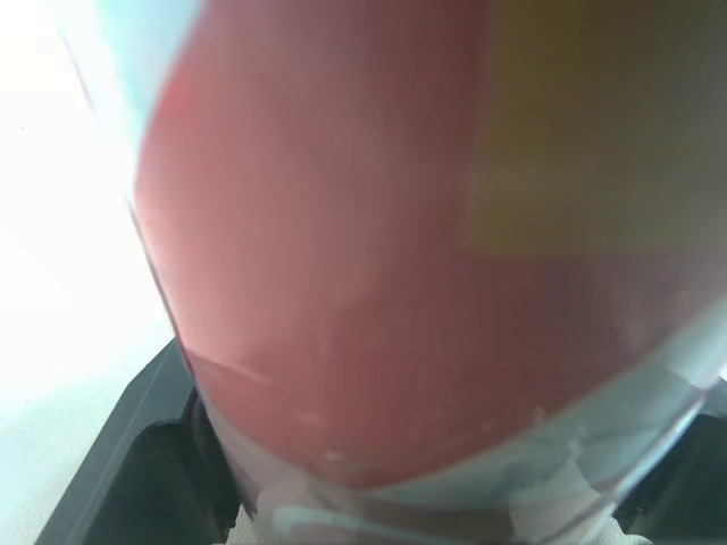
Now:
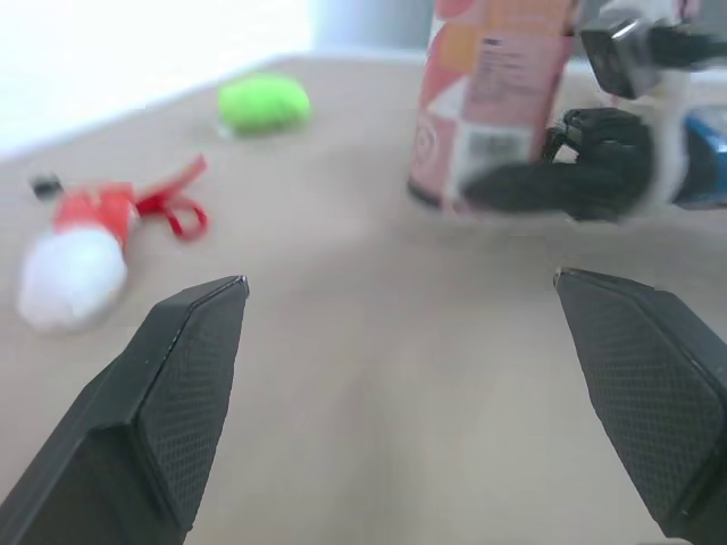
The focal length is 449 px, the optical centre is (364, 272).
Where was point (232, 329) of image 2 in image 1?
on the gripper
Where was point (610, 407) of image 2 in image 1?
on the gripper
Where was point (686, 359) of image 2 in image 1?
on the gripper
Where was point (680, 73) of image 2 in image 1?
out of view
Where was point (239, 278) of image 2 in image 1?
moved
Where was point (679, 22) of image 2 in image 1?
out of view
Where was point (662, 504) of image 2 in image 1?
on the gripper
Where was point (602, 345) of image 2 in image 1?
on the gripper
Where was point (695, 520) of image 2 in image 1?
on the gripper
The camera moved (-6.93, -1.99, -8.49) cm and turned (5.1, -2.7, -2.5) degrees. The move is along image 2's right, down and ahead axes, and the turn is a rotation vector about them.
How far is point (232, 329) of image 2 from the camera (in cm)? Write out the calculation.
Same point in image 1: it moves with the camera, so can't triangulate
Depth by eye ≈ 9.1 cm
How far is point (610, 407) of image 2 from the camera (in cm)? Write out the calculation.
Same point in image 1: it moves with the camera, so can't triangulate
Depth by eye ≈ 8.0 cm
